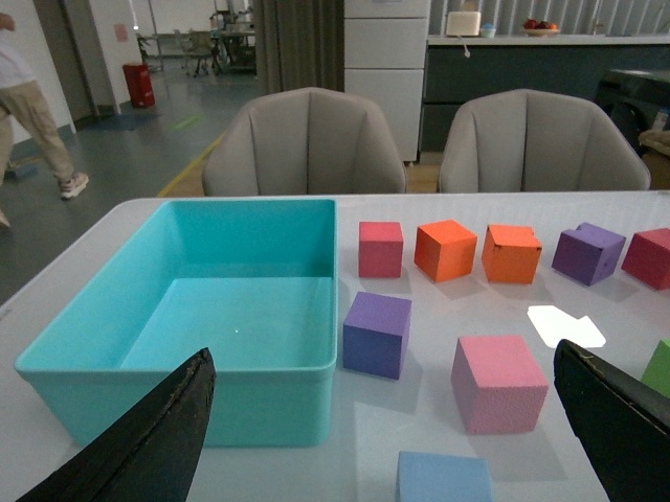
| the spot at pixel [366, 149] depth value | 93.1 centimetres |
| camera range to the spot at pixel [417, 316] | 51.0 centimetres |
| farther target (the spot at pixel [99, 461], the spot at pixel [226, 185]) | The spot at pixel [226, 185] |
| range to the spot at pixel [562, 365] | 9.6 centimetres |
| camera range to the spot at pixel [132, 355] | 45.4 centimetres |
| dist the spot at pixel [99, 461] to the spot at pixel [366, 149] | 91.4 centimetres |
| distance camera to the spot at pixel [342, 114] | 95.9 centimetres |
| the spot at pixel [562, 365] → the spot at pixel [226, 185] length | 97.0 centimetres |
